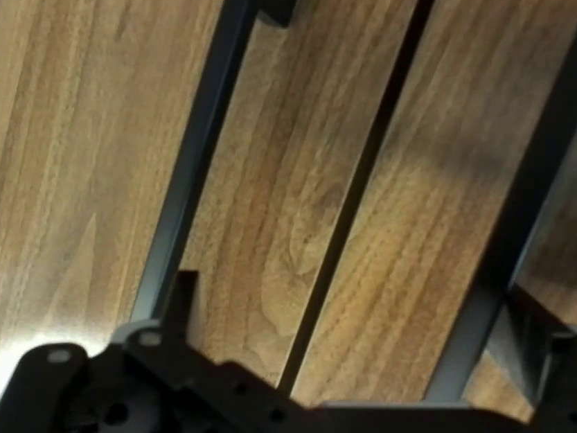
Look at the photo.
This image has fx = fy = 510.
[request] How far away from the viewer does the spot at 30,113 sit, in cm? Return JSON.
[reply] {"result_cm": 25.5}
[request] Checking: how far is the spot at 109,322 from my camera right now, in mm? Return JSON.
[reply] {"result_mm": 232}
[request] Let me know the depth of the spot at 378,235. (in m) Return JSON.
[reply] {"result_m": 0.185}
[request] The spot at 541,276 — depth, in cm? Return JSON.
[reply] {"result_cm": 16.5}
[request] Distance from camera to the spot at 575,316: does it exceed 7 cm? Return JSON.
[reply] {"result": true}
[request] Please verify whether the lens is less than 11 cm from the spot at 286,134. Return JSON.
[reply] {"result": false}
